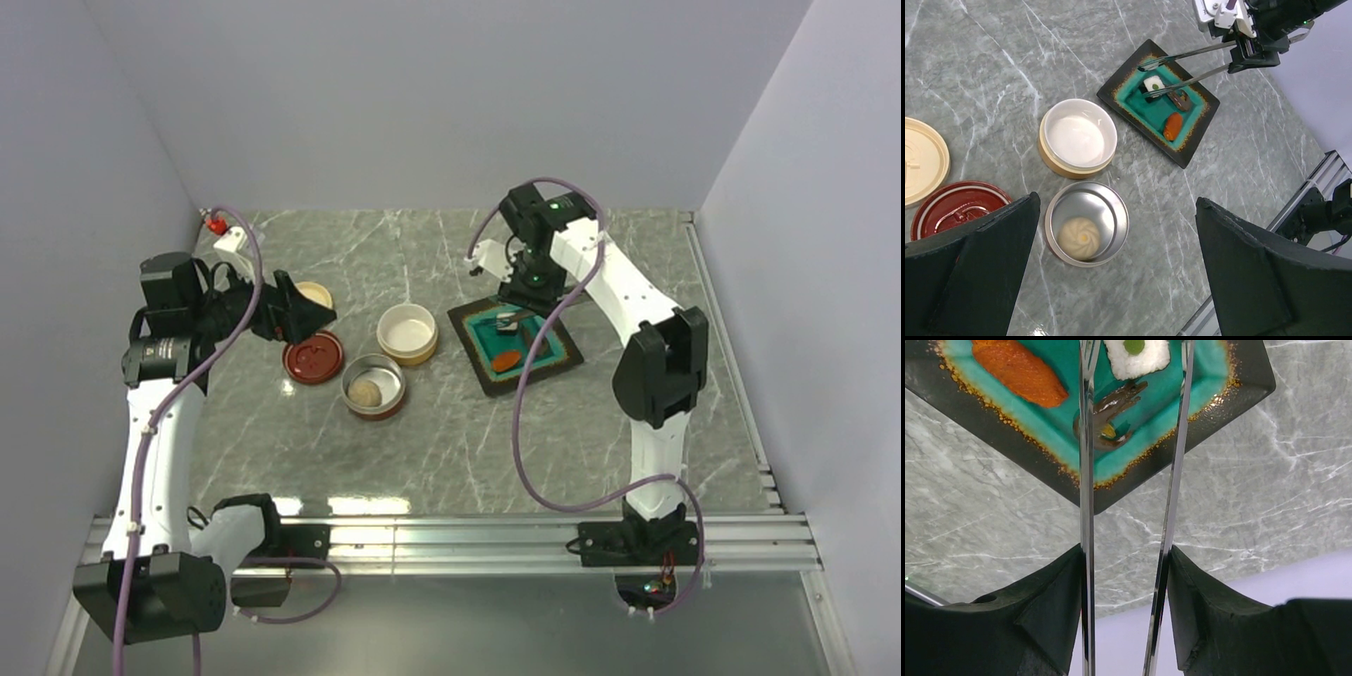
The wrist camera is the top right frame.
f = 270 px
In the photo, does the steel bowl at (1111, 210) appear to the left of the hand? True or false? true
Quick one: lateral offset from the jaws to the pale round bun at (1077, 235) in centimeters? left: 6.2
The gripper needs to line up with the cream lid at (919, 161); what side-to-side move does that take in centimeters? left: 26.1
